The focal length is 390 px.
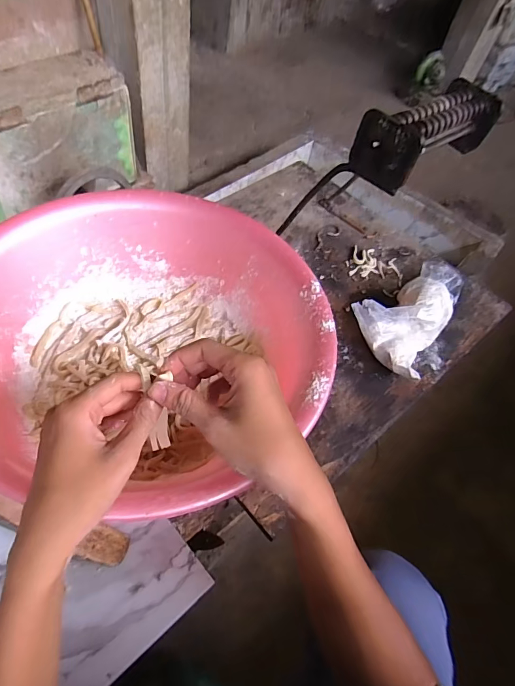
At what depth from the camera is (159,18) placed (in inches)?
56.26

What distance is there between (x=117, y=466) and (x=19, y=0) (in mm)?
1710

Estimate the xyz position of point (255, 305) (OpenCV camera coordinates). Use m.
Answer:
(-0.006, -0.049, 0.532)

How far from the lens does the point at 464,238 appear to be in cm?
189.8

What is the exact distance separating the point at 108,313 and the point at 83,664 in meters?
0.392

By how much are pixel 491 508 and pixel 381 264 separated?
1283mm

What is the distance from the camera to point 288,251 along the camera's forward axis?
0.498 metres

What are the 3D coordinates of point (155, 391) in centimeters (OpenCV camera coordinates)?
(-7.7, 3.7, 28.8)

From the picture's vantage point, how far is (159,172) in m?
1.821

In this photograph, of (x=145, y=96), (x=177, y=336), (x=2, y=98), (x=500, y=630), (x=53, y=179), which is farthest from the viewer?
(x=145, y=96)

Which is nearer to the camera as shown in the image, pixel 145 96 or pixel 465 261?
pixel 145 96

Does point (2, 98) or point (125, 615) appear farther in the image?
point (2, 98)

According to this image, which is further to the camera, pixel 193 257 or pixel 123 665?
pixel 193 257

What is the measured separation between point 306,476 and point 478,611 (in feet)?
5.238

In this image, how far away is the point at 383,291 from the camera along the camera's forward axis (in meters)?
0.645

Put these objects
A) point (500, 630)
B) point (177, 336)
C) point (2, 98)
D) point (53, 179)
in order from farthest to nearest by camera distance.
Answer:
1. point (500, 630)
2. point (53, 179)
3. point (2, 98)
4. point (177, 336)

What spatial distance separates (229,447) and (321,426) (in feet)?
0.806

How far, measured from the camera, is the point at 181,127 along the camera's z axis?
5.774ft

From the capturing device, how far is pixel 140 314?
0.534m

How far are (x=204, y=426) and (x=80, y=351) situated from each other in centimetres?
28.2

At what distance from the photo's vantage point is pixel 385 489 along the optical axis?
1404 millimetres

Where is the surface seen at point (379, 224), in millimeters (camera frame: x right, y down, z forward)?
(212, -207, 737)

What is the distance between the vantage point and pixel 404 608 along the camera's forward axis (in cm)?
38.9
